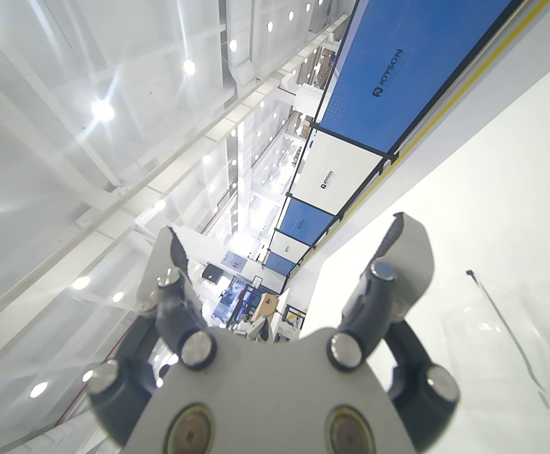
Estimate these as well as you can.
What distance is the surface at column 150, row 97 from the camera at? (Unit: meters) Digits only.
2.99
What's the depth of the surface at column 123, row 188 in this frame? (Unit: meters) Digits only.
3.26
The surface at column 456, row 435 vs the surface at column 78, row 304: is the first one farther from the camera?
no
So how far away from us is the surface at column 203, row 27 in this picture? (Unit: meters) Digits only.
3.15
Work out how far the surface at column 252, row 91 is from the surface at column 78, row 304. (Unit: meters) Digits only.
5.46
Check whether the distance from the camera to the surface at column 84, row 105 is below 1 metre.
no
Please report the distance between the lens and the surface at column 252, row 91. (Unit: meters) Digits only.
4.66
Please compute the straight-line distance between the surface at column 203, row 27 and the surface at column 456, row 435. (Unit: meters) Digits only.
4.69
